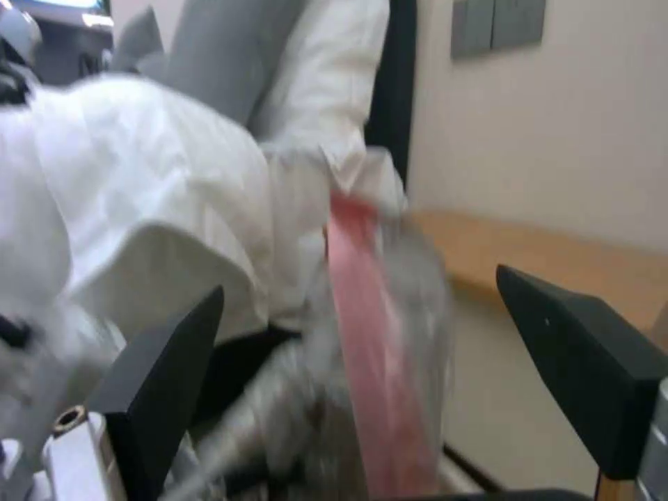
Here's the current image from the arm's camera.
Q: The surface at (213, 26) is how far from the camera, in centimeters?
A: 61.7 centimeters.
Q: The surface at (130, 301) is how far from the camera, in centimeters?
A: 38.7 centimeters.
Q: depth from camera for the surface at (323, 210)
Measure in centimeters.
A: 63.1 centimeters.
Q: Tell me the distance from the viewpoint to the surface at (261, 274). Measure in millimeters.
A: 448 millimeters.
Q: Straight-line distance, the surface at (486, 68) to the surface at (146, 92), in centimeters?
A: 59.0 centimeters.
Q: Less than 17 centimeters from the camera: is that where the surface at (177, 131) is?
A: No.
